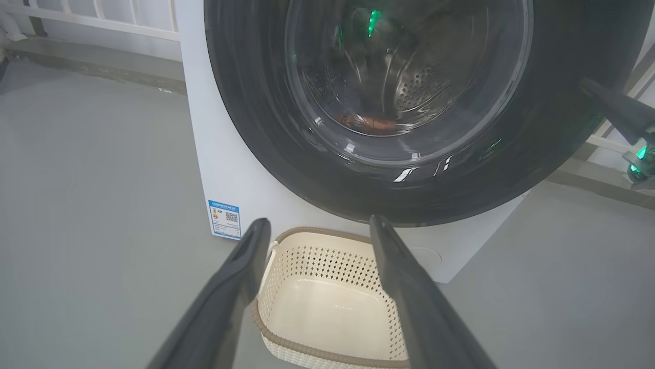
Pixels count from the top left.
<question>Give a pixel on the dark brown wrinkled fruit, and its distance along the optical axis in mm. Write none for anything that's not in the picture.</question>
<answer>none</answer>
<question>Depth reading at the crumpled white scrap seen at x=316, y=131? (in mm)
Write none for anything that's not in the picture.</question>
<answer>none</answer>
